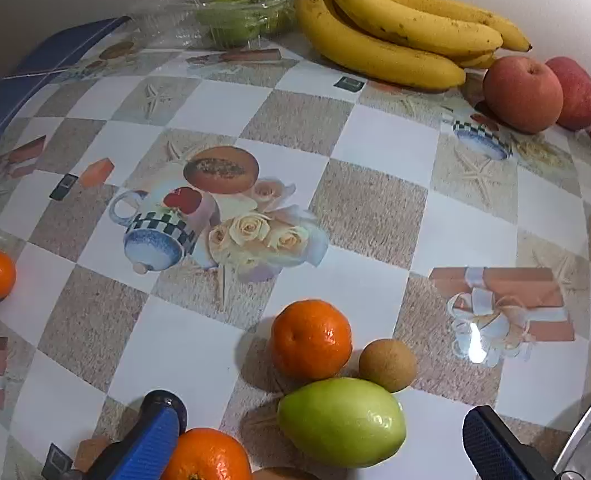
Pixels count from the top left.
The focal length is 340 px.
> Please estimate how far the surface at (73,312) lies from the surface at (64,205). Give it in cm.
9.2 centimeters
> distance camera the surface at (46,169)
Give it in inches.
9.7 inches
